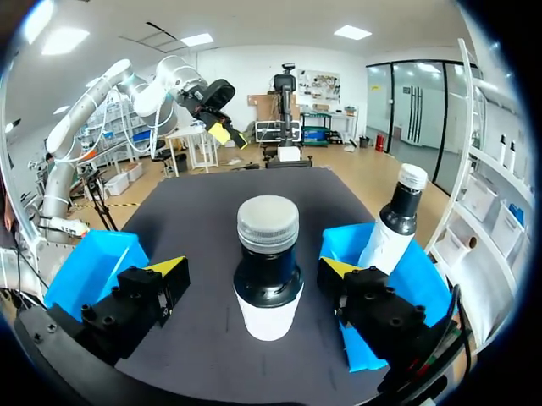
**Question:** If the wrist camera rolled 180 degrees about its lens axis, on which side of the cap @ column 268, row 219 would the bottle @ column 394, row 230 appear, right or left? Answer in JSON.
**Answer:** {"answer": "left"}

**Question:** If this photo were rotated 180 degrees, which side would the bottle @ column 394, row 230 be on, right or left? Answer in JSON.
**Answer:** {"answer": "left"}

